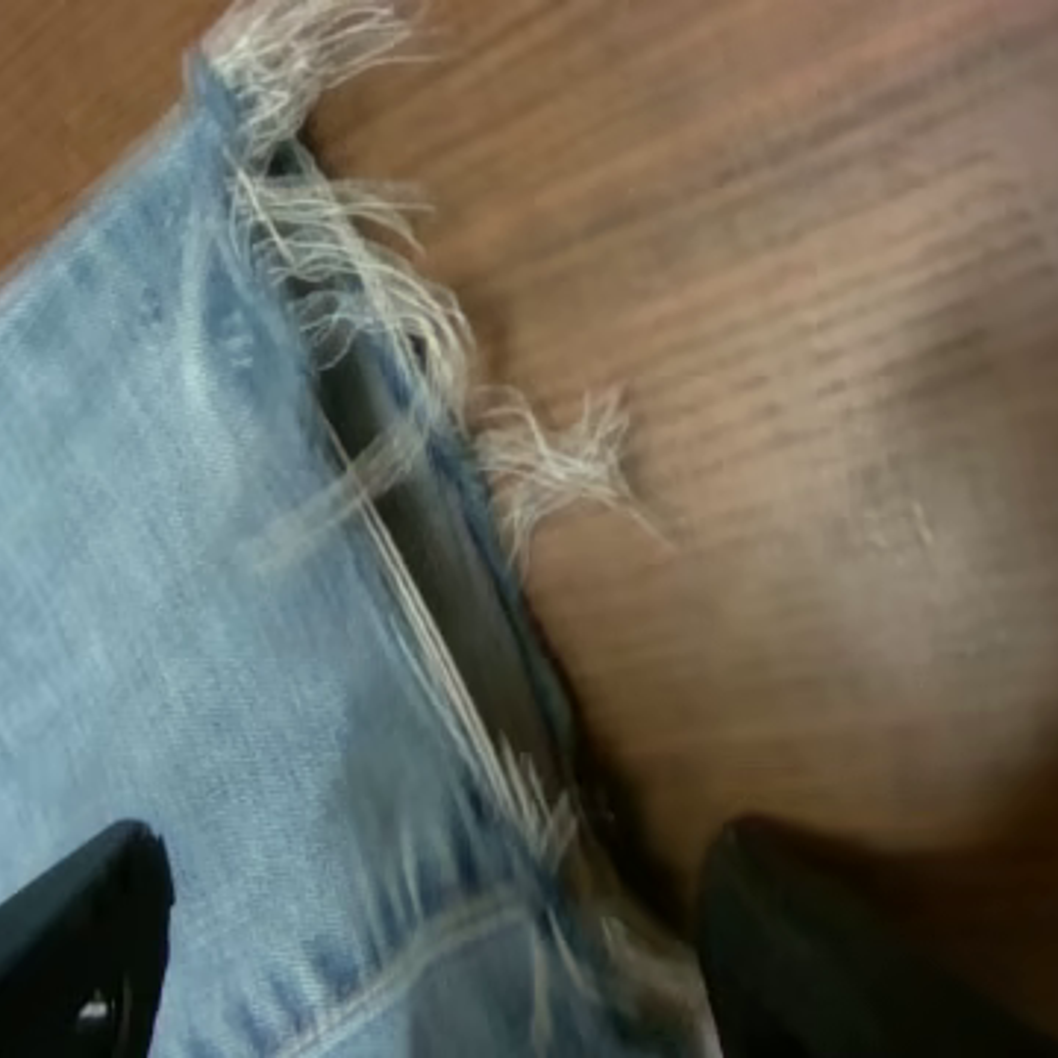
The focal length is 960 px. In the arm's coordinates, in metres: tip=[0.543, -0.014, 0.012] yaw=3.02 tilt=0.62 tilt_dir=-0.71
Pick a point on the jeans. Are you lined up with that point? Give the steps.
Jeans: pixel (130, 601)
Where the gripper would land if it went straight down: (511, 813)
Error right in the image ≈ -0.065 m
Error up in the image ≈ 0.018 m
Image right, in the arm's axes = (cos(yaw), sin(yaw)) = (cos(3.02), sin(3.02)) = (-0.993, 0.121)
Image up, in the arm's axes = (-sin(yaw), cos(yaw)) = (-0.121, -0.993)
Move = error right · image right + error up · image up = -0.065 · (-0.993, 0.121) + 0.018 · (-0.121, -0.993) = (0.062, -0.026) m
Goal = tip + move = (0.543, -0.014) + (0.062, -0.026) = (0.605, -0.040) m
Distance to move = √(0.062² + (-0.026)²) = 0.067 m
Lined up (within 0.02 m)? 0.067 ≥ 0.02, so no
